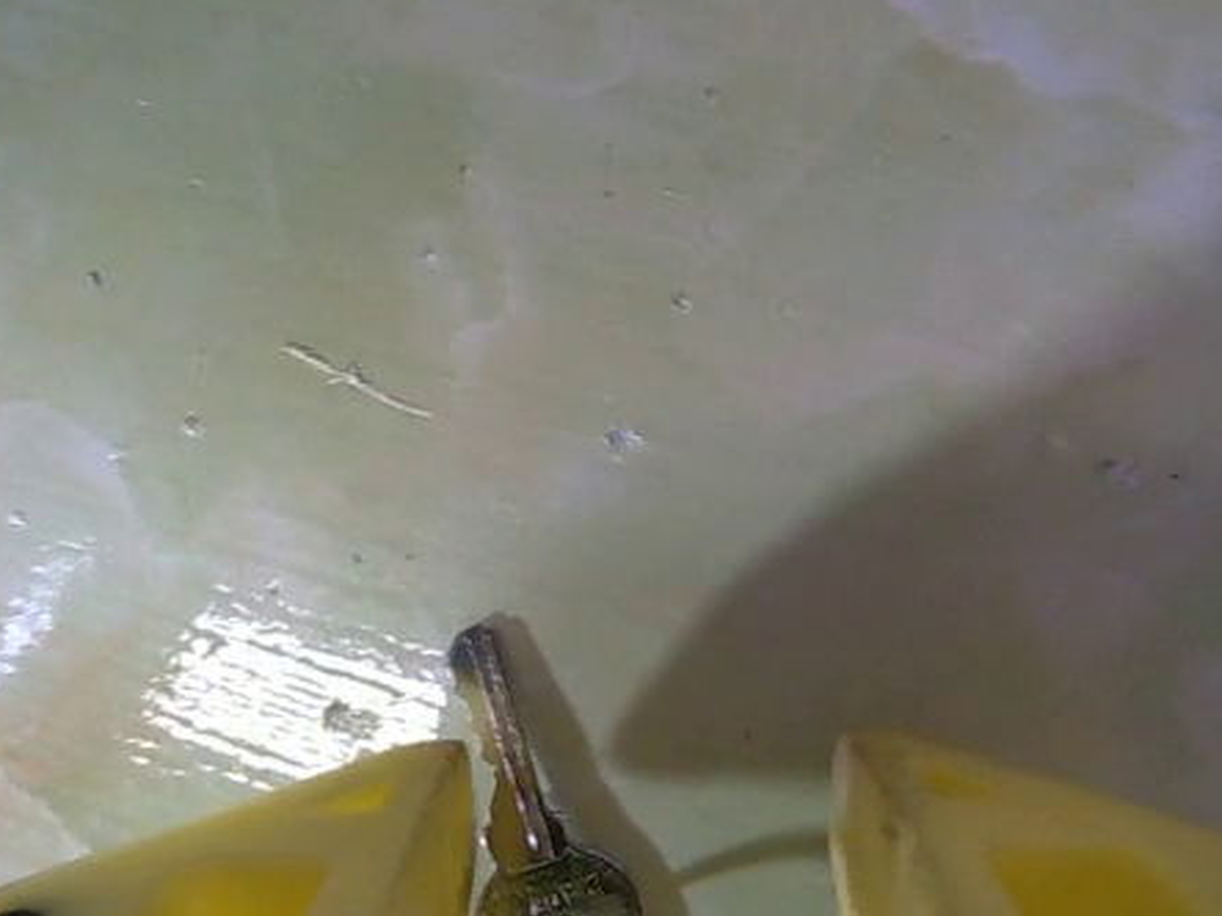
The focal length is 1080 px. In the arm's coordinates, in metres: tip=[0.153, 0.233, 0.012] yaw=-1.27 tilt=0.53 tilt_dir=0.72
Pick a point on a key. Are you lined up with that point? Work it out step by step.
Key: at (550, 889)
Spot straight below the gripper: (664, 771)
Gap right in the picture ≈ -0.010 m
Gap up in the picture ≈ -0.009 m
Picture right, in the arm's axes = (cos(yaw), sin(yaw)) = (cos(-1.27), sin(-1.27)) = (0.296, -0.955)
Picture up, in the arm's axes = (-sin(yaw), cos(yaw)) = (0.955, 0.296)
Move = gap right × picture right + gap up × picture up = -0.010 × (0.296, -0.955) + (-0.009) × (0.955, 0.296) = (-0.012, 0.007) m
Target = tip + move = (0.153, 0.233) + (-0.012, 0.007) = (0.141, 0.240) m
Length of the move = √((-0.012)² + 0.007²) = 0.014 m
Lined up (within 0.02 m)? 0.014 < 0.02, so yes
